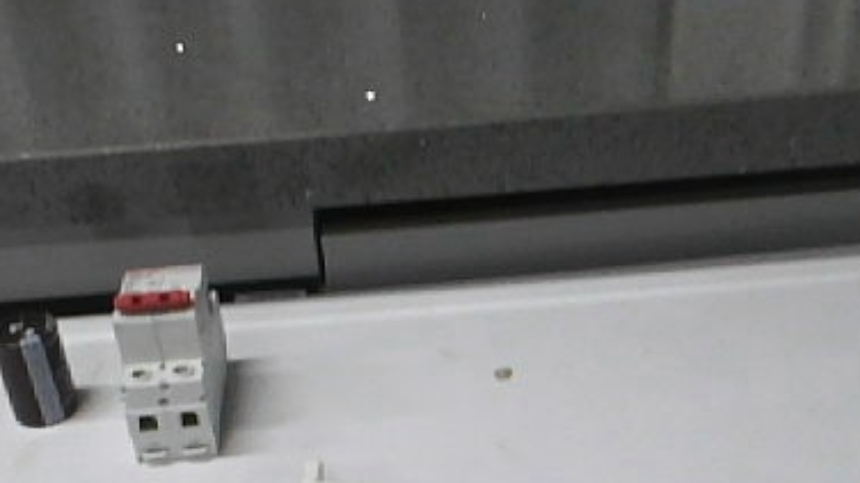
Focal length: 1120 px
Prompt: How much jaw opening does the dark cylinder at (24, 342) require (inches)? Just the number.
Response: 1.1

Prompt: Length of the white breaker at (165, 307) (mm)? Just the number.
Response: 81

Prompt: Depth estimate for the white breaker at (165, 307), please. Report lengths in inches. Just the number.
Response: 18.0

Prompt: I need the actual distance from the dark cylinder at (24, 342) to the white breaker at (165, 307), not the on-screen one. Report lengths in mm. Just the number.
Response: 77

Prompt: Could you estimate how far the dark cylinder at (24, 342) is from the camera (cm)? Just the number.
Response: 49.1

